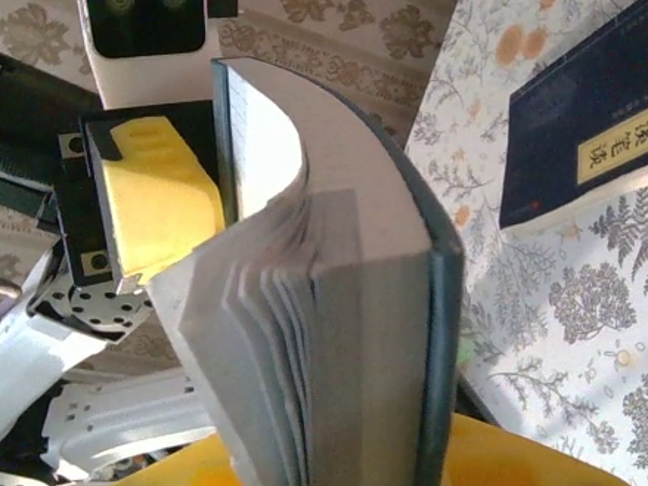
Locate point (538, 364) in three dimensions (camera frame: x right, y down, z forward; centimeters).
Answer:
(14.9, 8.4, 39.8)

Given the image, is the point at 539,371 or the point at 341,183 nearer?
the point at 341,183

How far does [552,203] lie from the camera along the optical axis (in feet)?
1.292

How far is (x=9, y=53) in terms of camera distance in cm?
62.8

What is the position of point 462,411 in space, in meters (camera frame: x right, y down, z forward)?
(0.111, 0.134, 0.462)

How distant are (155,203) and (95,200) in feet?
0.223

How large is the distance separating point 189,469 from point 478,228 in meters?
0.456

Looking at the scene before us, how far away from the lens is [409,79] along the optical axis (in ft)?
2.404

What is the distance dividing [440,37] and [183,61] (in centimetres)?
57.6

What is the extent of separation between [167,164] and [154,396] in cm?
33.1

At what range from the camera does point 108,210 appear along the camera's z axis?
169 mm

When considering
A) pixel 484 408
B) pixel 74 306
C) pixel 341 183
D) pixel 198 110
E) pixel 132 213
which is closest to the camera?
pixel 341 183

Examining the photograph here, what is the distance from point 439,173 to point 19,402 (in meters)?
0.415

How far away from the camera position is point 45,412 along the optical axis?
45.9 cm

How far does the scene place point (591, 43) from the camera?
1.301ft

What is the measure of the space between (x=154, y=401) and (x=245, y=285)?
1.416 ft

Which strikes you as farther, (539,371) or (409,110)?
(409,110)

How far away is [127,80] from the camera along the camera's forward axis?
21.2 centimetres

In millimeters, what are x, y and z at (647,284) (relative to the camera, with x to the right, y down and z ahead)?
(187, 24, 325)

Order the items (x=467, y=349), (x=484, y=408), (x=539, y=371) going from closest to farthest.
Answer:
(x=539, y=371), (x=484, y=408), (x=467, y=349)

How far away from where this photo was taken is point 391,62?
2.362ft

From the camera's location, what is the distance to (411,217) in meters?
0.062
